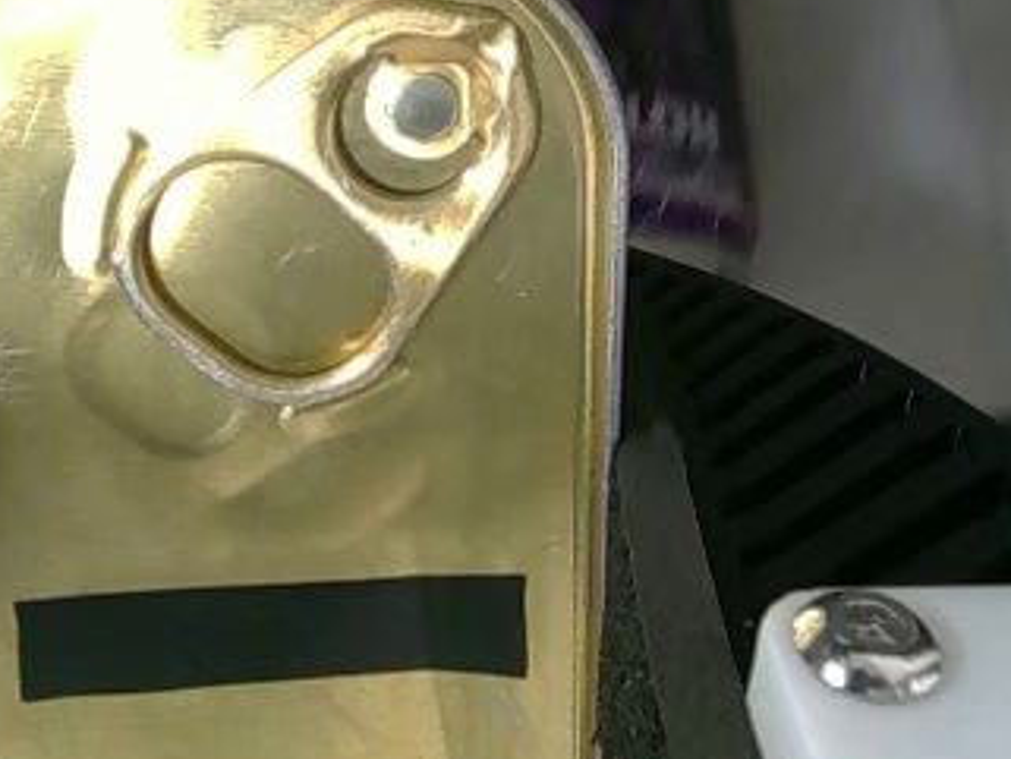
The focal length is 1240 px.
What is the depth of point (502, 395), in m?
0.088
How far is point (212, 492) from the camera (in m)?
0.089
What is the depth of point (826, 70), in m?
0.246
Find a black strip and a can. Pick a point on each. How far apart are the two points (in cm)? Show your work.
Black strip: pixel (451, 625), depth ~ 9.2 cm
Can: pixel (228, 218), depth ~ 8.5 cm
Gap across the image ~ 3.4 cm
Depth gap = 9.2 - 8.5 = 0.7 cm
Distance = sqrt(gap across the image**2 + depth gap**2) = sqrt(3.4**2 + 0.7**2) = 3.5 cm
